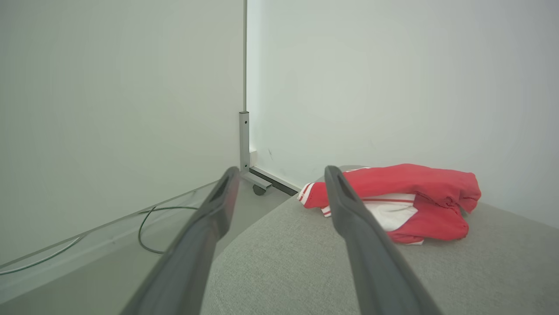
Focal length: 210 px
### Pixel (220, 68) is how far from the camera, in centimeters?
82.8

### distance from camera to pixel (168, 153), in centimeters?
77.4

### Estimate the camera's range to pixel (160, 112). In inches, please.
27.8

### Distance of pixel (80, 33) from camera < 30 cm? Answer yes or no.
No

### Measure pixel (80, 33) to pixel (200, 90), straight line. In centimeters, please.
35.9

